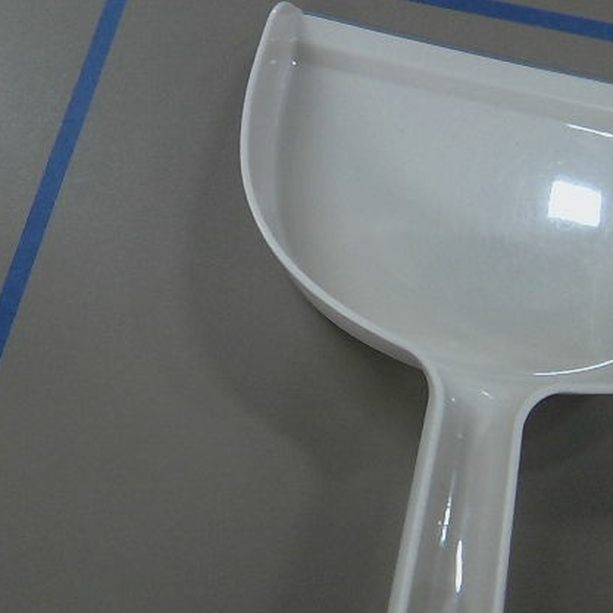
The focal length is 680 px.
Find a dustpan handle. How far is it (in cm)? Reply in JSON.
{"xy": [447, 596], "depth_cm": 20.9}
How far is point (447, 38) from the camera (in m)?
0.332
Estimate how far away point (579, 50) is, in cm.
32.7
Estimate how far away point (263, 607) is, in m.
0.273
